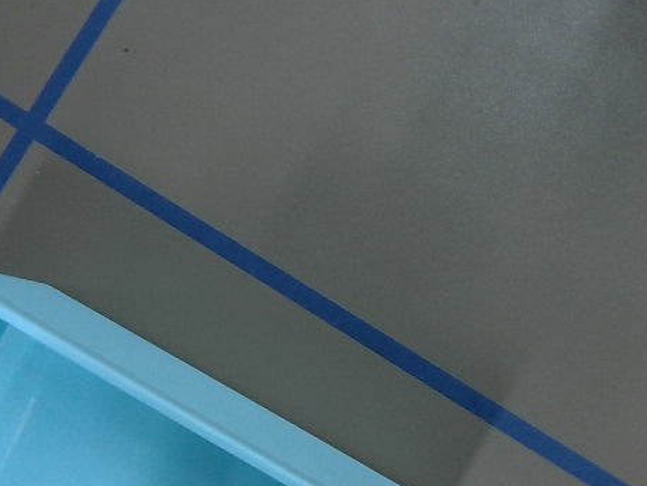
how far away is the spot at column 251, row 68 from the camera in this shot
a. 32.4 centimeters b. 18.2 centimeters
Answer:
a
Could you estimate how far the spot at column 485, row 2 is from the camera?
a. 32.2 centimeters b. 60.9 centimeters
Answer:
a
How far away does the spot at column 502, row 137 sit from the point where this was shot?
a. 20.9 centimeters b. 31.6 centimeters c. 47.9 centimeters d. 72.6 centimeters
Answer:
b
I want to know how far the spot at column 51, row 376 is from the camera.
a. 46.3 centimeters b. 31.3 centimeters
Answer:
b
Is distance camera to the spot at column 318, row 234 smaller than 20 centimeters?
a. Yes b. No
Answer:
b
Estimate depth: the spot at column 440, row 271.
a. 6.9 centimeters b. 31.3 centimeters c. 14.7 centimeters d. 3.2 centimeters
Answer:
b
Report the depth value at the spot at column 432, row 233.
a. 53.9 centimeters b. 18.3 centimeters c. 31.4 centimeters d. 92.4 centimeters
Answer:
c
